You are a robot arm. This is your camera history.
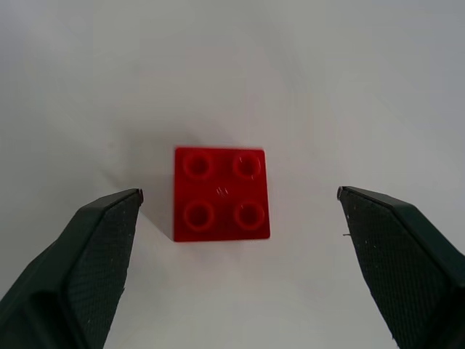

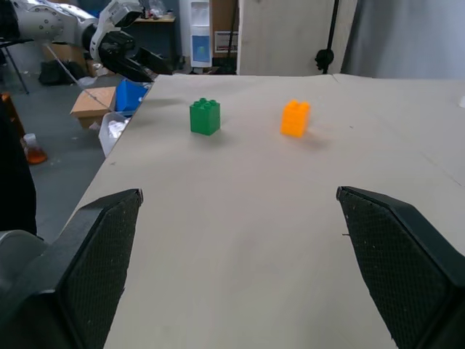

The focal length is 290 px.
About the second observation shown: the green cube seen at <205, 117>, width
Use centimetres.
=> Roughly 4.3 centimeters.
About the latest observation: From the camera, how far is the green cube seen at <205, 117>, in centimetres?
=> Roughly 38.1 centimeters.
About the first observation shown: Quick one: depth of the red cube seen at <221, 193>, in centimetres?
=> I'd estimate 9.9 centimeters.
